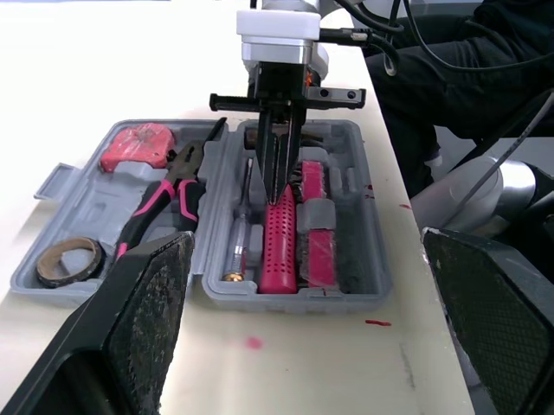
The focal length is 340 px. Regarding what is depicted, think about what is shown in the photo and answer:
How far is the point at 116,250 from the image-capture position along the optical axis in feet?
0.763

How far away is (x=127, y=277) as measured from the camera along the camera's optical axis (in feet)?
0.220

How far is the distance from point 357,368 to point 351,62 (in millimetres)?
390

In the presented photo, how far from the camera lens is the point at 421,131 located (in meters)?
0.815

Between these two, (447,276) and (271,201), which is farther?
(271,201)

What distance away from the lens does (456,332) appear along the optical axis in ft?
0.285

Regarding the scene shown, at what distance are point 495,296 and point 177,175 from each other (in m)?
0.255

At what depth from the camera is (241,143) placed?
311 millimetres

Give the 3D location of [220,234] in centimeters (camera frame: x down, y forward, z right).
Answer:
(1.8, 23.9, -4.2)

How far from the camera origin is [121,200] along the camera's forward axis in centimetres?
27.3

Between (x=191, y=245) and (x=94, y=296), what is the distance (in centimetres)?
4.2

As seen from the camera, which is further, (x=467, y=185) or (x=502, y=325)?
(x=467, y=185)

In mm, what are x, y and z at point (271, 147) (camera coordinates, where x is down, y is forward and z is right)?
(-45, 247, -6)

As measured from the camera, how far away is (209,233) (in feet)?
0.786

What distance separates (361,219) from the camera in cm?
24.8

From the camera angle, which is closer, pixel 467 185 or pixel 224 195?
pixel 224 195

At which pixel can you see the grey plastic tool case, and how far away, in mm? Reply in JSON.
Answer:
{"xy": [294, 298], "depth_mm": 204}

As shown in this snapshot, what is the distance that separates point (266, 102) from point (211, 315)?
146 millimetres
